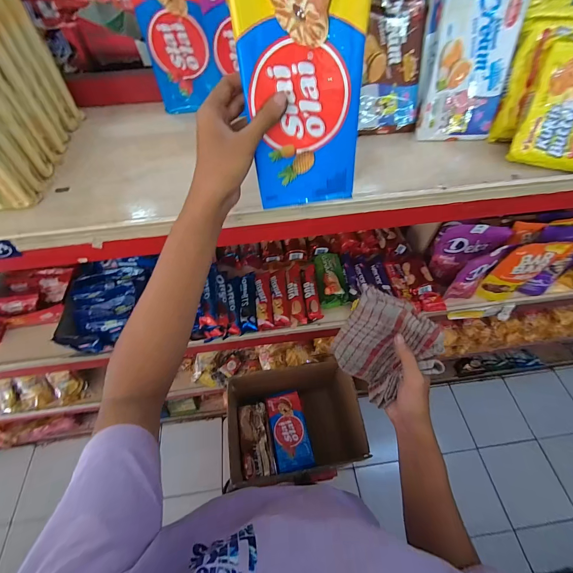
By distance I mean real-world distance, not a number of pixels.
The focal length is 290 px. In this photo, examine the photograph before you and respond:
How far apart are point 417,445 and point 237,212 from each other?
390mm

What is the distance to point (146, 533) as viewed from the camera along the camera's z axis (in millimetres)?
232

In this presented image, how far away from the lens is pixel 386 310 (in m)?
0.376

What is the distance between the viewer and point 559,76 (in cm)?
41.9

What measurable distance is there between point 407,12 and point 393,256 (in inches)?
20.66

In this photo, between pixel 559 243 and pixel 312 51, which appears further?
pixel 559 243

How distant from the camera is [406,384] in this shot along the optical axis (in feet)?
1.148

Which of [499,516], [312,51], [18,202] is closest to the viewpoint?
[312,51]

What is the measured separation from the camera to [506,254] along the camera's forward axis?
0.659 metres

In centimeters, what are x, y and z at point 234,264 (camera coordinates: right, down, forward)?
(-15.6, -6.5, 84.9)

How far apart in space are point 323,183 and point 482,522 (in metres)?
1.751

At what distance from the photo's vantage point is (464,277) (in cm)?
69.0

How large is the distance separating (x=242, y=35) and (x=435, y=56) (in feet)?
1.238

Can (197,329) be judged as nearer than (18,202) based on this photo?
No

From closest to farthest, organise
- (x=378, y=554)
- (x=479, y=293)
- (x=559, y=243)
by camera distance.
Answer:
(x=378, y=554) → (x=559, y=243) → (x=479, y=293)

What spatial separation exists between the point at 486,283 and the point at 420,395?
1.887 feet

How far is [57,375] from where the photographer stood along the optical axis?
986mm

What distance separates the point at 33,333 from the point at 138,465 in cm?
74.4

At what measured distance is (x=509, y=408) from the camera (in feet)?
4.830

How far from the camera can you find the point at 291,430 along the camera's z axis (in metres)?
0.940

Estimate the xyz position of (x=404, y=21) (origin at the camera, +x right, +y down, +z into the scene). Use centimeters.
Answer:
(18.8, -42.2, 45.5)

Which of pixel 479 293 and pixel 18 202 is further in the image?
pixel 479 293

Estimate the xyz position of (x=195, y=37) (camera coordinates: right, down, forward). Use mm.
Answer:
(-157, -431, 495)
